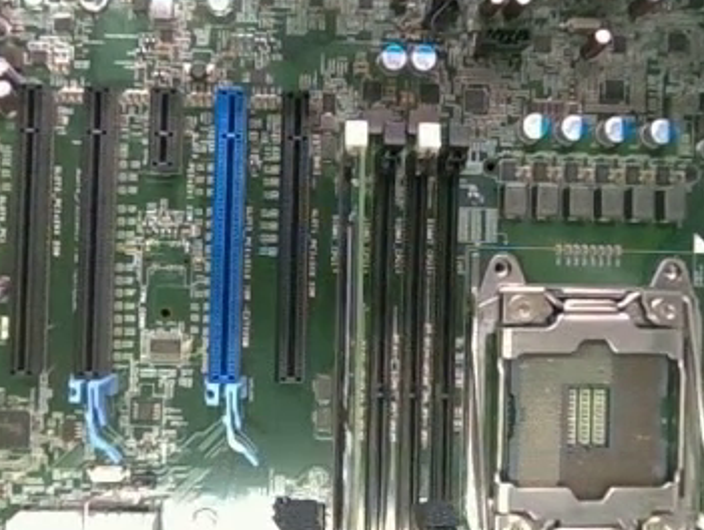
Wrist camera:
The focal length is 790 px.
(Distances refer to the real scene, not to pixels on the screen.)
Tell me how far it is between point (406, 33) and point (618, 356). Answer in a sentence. My estimate is 126 mm.
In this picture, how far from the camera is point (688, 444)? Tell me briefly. About 262 mm from the camera.
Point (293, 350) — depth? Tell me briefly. About 253 mm from the camera.
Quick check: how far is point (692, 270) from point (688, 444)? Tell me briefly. 57 mm
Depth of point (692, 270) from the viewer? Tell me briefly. About 264 mm.
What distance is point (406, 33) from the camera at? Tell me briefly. Looks like 256 mm.
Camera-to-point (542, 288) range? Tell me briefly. Roughly 256 mm from the viewpoint.
